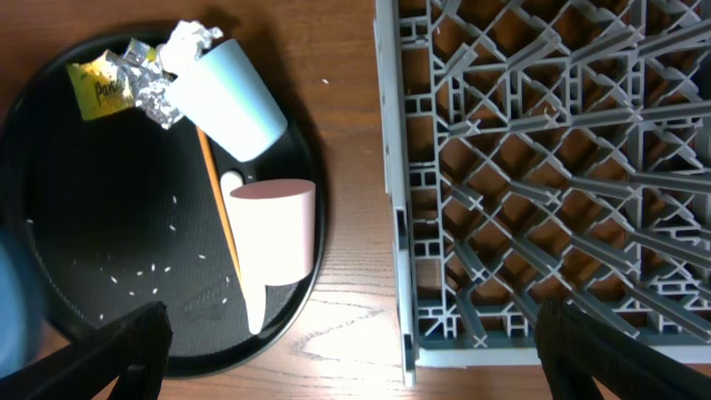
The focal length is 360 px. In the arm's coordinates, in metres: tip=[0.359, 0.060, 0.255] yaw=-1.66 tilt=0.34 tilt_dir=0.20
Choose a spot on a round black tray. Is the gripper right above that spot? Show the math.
Round black tray: at (94, 173)
Spot straight below the gripper: (380, 205)
Gap right in the picture ≈ -0.304 m
Gap up in the picture ≈ 0.031 m
Picture right, in the arm's axes = (cos(yaw), sin(yaw)) = (cos(-1.66), sin(-1.66)) = (-0.089, -0.996)
Picture up, in the arm's axes = (-sin(yaw), cos(yaw)) = (0.996, -0.089)
Move = gap right × picture right + gap up × picture up = -0.304 × (-0.089, -0.996) + 0.031 × (0.996, -0.089) = (0.058, 0.300) m
Goal = tip + move = (0.359, 0.060) + (0.058, 0.300) = (0.417, 0.360) m
Length of the move = √(0.058² + 0.300²) = 0.306 m
Lined up (within 0.02 m)? 0.306 ≥ 0.02, so no
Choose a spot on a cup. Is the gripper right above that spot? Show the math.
Cup: at (218, 93)
Spot straight below the gripper: (380, 205)
Gap right in the picture ≈ -0.127 m
Gap up in the picture ≈ 0.097 m
Picture right, in the arm's axes = (cos(yaw), sin(yaw)) = (cos(-1.66), sin(-1.66)) = (-0.089, -0.996)
Picture up, in the arm's axes = (-sin(yaw), cos(yaw)) = (0.996, -0.089)
Move = gap right × picture right + gap up × picture up = -0.127 × (-0.089, -0.996) + 0.097 × (0.996, -0.089) = (0.108, 0.118) m
Goal = tip + move = (0.359, 0.060) + (0.108, 0.118) = (0.467, 0.178) m
Length of the move = √(0.108² + 0.118²) = 0.160 m
Lined up (within 0.02 m)? 0.160 ≥ 0.02, so no
